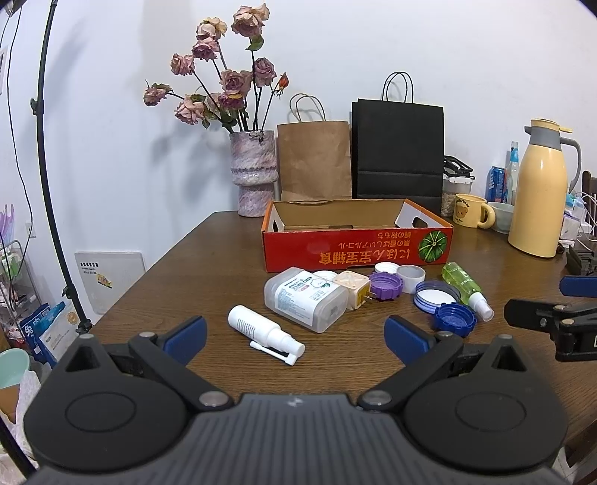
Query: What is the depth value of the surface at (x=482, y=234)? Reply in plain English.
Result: The surface at (x=482, y=234) lies at roughly 61.0 cm from the camera.
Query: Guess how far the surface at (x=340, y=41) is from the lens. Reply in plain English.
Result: The surface at (x=340, y=41) appears at a camera distance of 67.0 cm.
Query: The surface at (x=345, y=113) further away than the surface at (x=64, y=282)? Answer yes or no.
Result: no
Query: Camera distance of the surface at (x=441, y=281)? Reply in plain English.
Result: The range from the camera to the surface at (x=441, y=281) is 37.6 cm.
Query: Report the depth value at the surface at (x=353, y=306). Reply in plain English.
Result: From the lens, the surface at (x=353, y=306) is about 34.6 cm away.
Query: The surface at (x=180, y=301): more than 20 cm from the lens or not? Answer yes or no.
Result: yes
